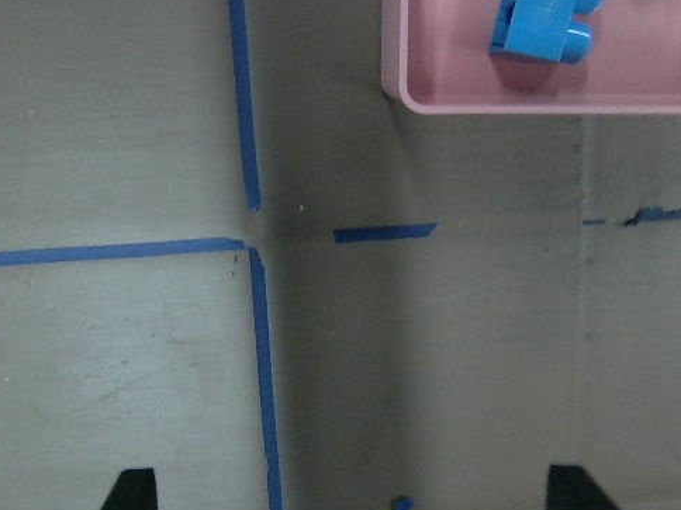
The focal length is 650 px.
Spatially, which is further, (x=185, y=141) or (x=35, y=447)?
(x=35, y=447)

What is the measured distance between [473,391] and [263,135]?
0.255 metres

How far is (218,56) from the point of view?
1.412 feet

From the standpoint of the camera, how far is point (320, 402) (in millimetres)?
504

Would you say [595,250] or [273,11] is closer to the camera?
[273,11]

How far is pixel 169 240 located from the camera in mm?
459

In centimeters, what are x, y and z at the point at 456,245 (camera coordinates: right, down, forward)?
(8.5, -0.7, 48.4)

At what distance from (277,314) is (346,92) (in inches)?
6.61

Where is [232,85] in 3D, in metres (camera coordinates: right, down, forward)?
(-0.073, -0.116, 0.436)

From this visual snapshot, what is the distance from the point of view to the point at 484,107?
39.8cm

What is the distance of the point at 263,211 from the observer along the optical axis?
461mm

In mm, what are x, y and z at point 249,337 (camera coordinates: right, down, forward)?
(-68, 62, 484)

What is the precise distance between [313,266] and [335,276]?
0.72 inches

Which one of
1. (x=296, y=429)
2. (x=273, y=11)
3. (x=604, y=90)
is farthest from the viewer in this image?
(x=296, y=429)

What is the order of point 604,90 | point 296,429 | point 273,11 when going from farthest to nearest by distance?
point 296,429, point 604,90, point 273,11

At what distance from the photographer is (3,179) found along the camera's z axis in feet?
1.426

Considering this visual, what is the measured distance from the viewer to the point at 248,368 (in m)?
0.490

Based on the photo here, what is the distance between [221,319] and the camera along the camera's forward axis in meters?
0.478

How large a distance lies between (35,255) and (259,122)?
0.184 meters

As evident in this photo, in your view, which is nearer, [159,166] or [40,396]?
[159,166]

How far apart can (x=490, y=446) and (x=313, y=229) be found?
8.99 inches

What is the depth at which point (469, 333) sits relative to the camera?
50.3cm

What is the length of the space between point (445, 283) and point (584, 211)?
0.114m
